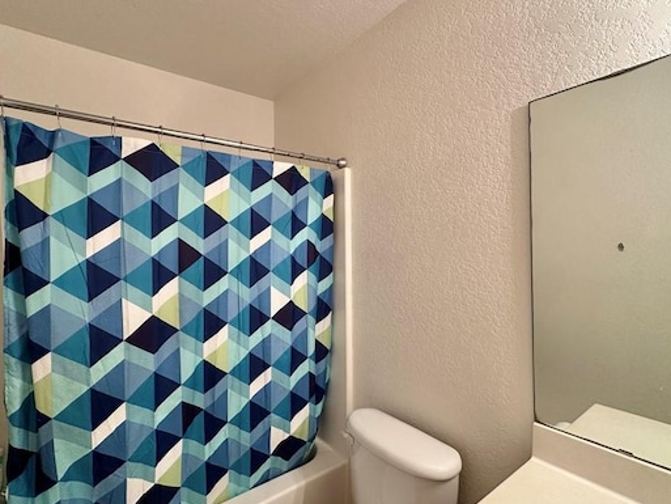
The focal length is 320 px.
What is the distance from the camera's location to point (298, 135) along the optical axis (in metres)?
1.80

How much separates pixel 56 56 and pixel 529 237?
1988 mm

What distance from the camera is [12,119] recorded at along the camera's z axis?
81 cm

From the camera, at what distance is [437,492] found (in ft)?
3.34

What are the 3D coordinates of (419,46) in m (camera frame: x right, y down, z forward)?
(0.30, -0.75, 1.19)

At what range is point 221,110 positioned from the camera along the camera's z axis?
1.82 metres

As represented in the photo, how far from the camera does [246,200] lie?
1228mm

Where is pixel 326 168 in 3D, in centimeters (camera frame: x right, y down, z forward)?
(-6, -43, 165)

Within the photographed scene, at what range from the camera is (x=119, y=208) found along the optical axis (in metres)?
0.96

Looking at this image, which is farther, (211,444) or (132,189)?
(211,444)

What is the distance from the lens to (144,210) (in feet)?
3.28

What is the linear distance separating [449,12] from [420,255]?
0.83 m

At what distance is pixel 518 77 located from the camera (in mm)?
959

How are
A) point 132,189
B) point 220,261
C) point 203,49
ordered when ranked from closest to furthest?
point 132,189, point 220,261, point 203,49

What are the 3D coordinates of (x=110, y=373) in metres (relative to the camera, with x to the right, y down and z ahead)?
(-0.70, 0.38, 0.95)

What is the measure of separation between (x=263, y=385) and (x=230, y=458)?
0.96 ft

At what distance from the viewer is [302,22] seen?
4.31 feet

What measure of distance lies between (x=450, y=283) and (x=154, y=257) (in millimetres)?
993

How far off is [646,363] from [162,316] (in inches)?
52.0

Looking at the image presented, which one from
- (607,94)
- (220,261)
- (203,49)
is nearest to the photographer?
(607,94)

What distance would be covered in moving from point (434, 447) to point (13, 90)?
2.11 m

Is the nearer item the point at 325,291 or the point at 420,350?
the point at 420,350

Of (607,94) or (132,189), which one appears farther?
(132,189)
